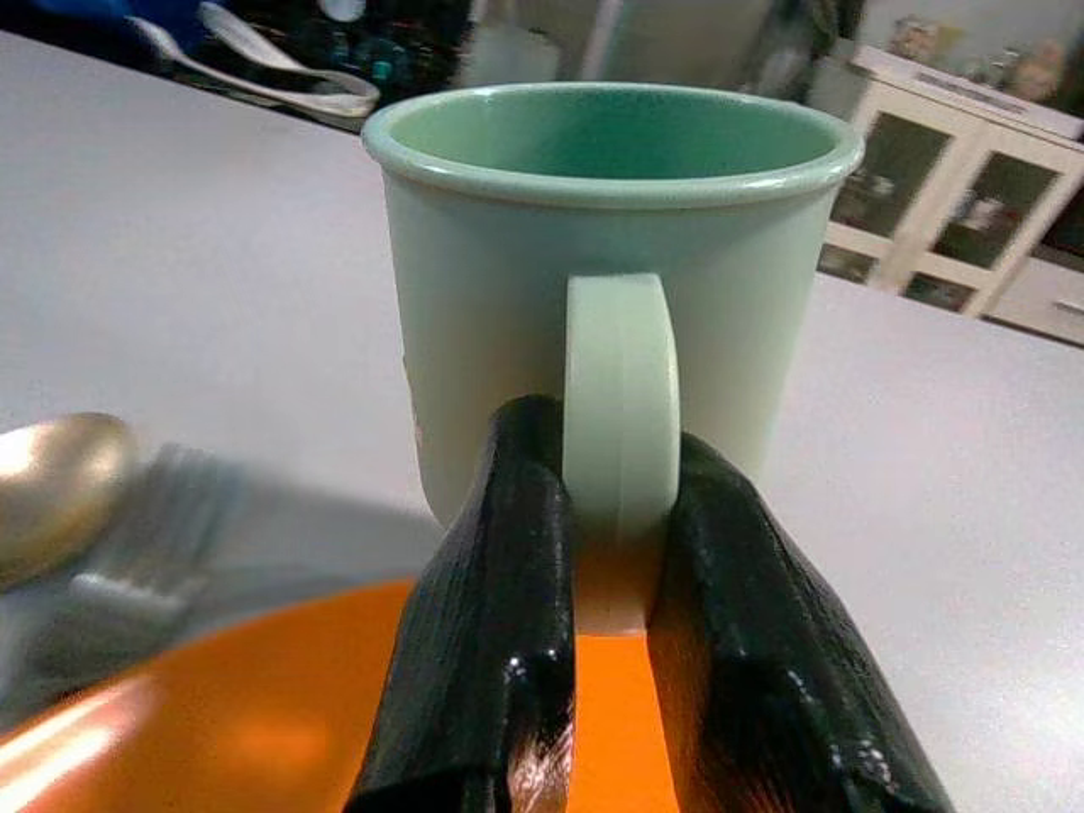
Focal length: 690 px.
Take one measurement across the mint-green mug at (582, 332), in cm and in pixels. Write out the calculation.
Real size ≈ 7.7 cm
Edges: (394, 272), (778, 396)
Size in pixels = √((778 − 394)² + (396 − 272)²) = 404 px
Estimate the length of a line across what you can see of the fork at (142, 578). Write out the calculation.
Real size ≈ 7.9 cm
Edges: (54, 702), (224, 464)
Size in pixels = √((224 − 54)² + (702 − 464)²) = 292 px
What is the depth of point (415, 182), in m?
0.10
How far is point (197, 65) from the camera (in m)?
0.59
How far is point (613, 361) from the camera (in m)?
0.07
